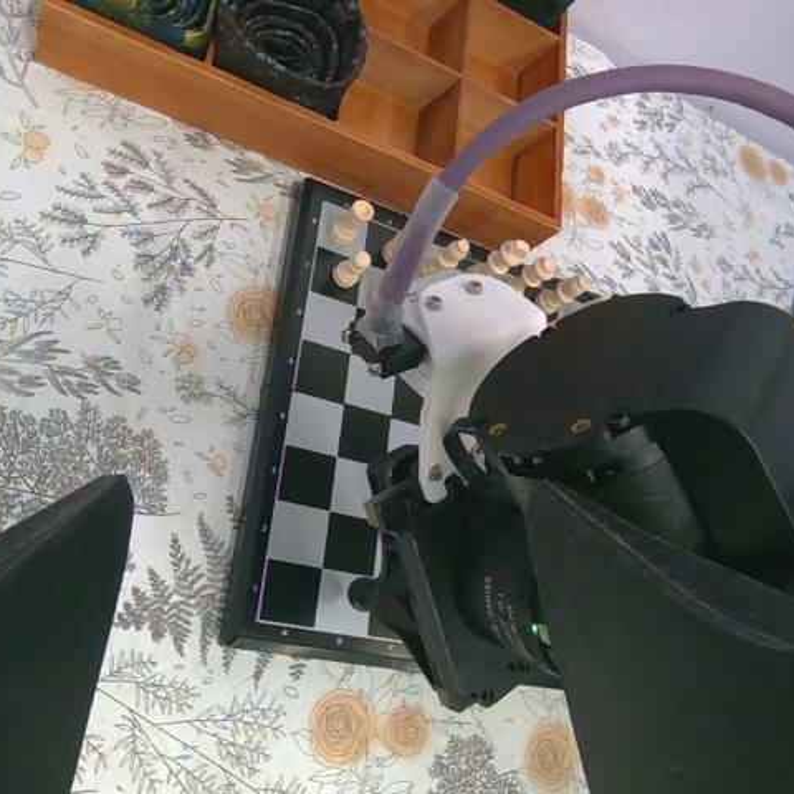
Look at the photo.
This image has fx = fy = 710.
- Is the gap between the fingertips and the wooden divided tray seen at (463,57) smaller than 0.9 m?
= Yes.
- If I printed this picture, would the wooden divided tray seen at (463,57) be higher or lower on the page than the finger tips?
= Higher.
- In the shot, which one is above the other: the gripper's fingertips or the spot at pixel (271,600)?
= The gripper's fingertips.
